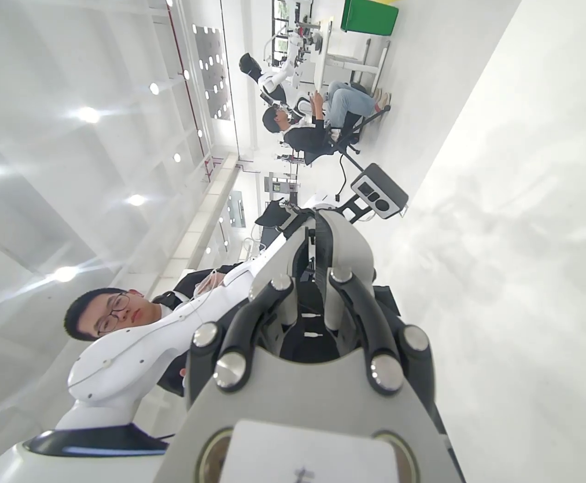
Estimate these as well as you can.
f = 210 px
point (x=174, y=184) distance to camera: 4843 millimetres
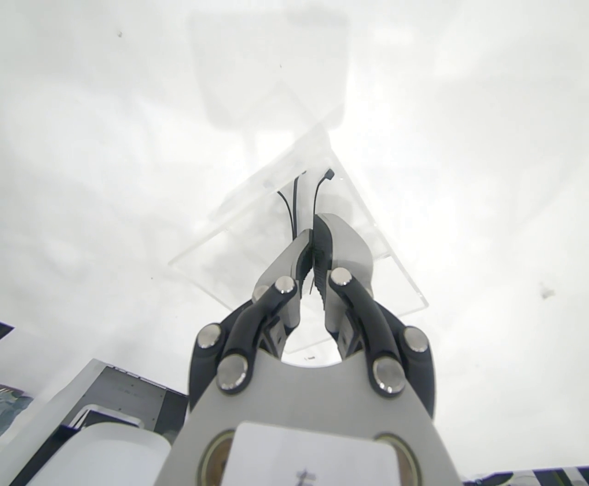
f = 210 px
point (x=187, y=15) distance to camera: 82 millimetres
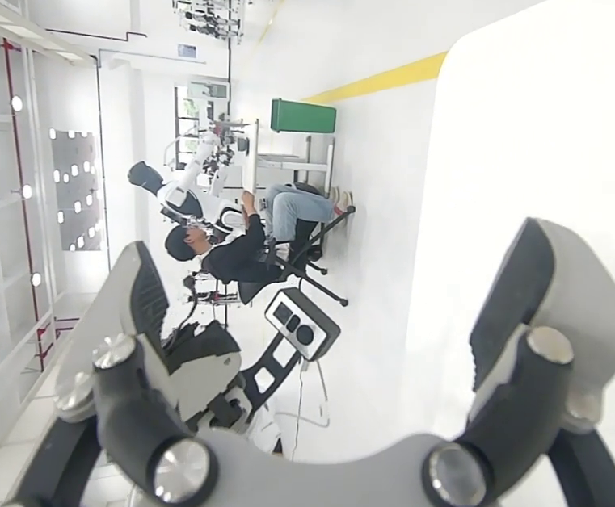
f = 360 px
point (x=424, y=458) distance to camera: 64 millimetres
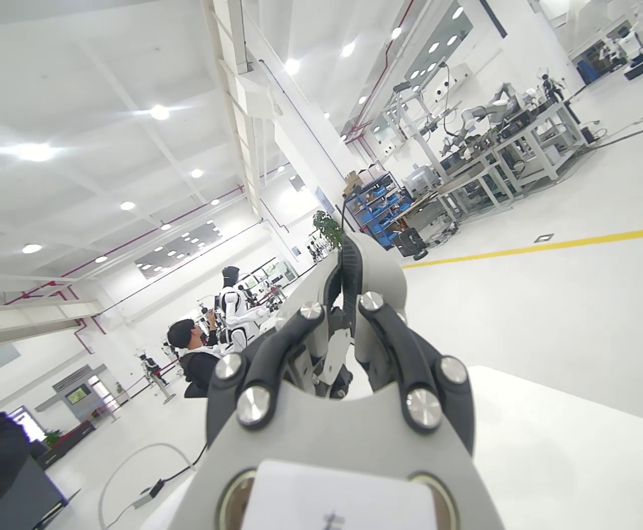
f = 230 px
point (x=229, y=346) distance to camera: 2450 millimetres
